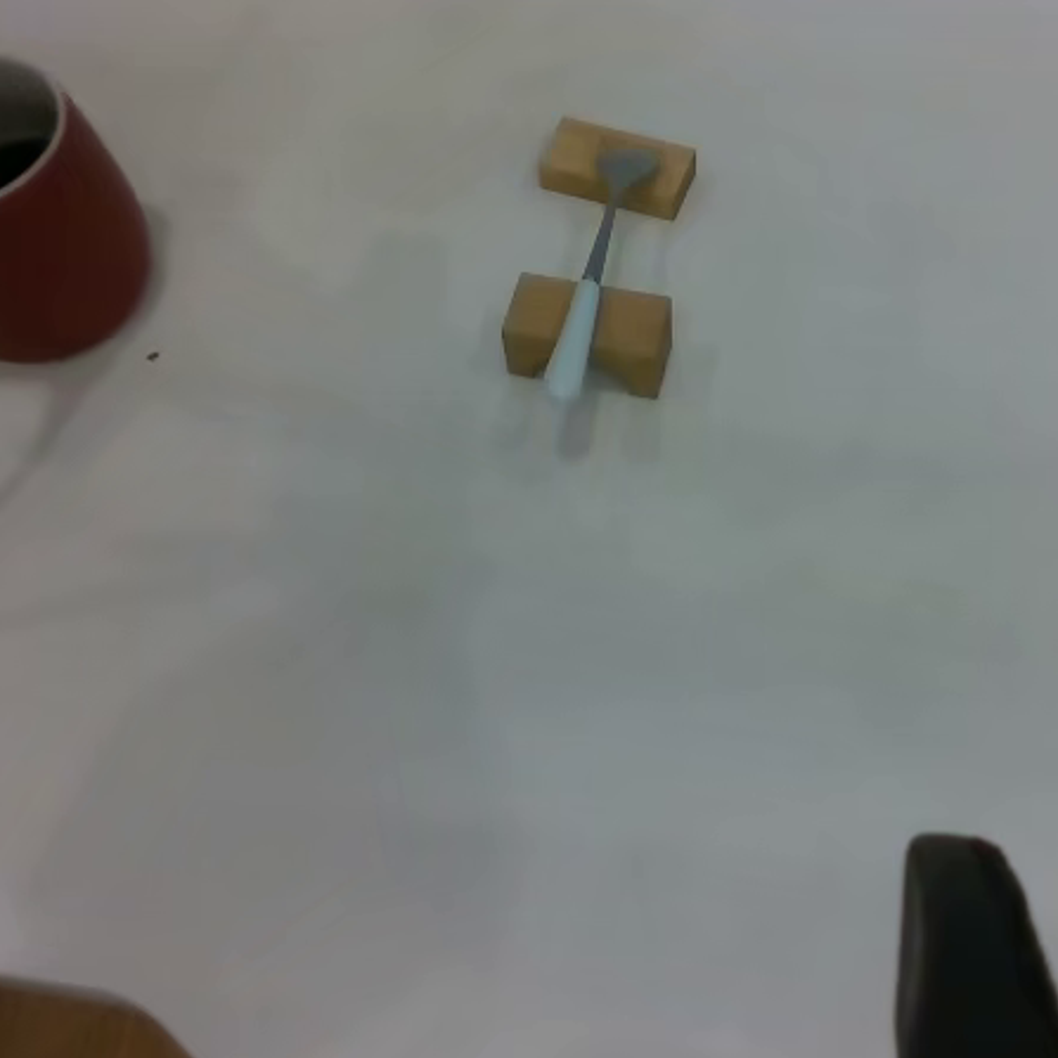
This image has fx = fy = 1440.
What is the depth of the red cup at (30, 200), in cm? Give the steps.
Physical size ≈ 11.0 cm
Opposite edges: (30, 67), (30, 360)
Size in the image = 360 − 67 = 293 px
Distance = focal length × physical size / size in the image = 1440 × 11.0 / 293 = 54.1 cm
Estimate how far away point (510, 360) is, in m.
0.555
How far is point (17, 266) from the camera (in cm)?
51.8
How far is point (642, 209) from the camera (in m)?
0.601
